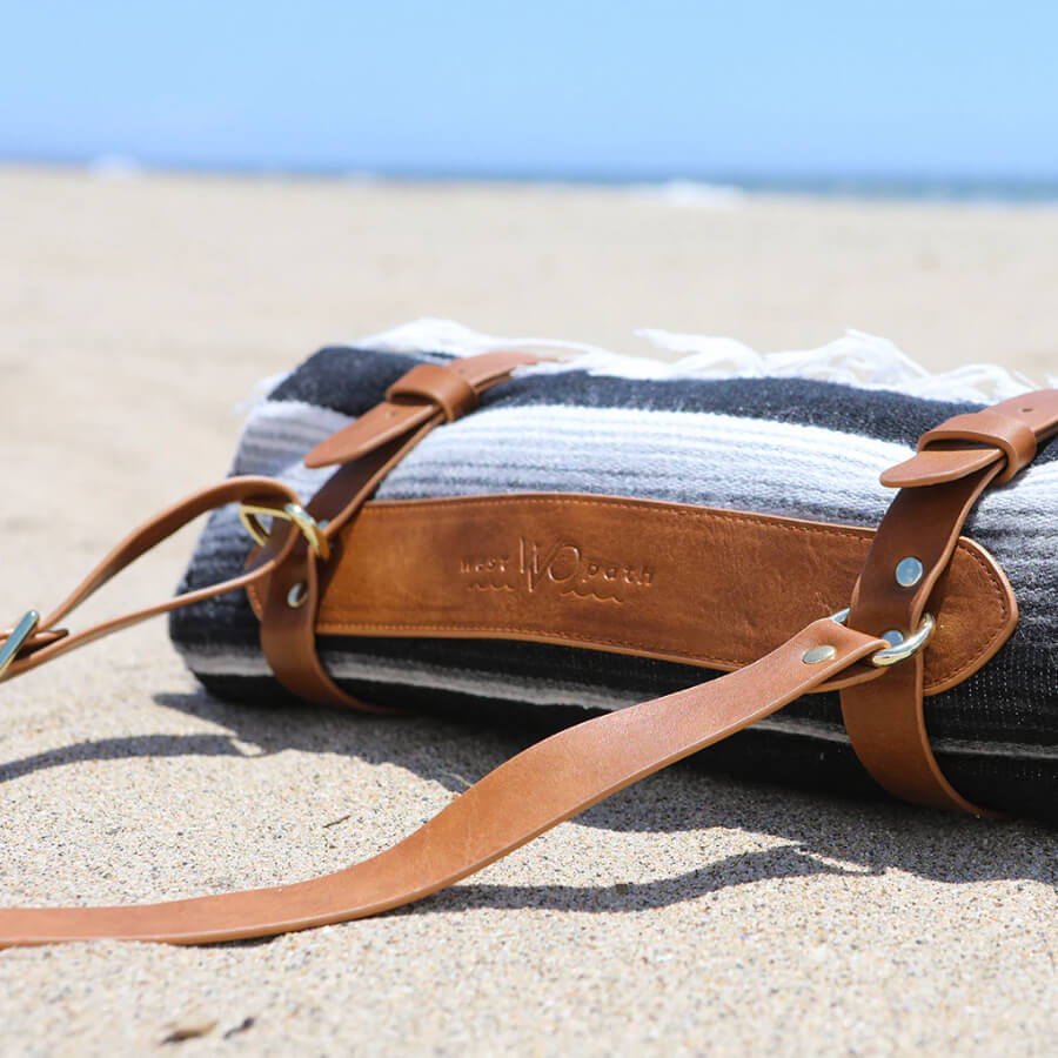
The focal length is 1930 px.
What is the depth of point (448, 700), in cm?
66.5
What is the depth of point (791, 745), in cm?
60.5
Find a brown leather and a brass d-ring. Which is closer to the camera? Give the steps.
Brown leather: pixel (627, 582), depth ~ 61.2 cm
Brass d-ring: pixel (899, 647), depth ~ 55.6 cm
Depths: 55.6 < 61.2
Closer: brass d-ring
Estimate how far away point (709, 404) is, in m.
0.641
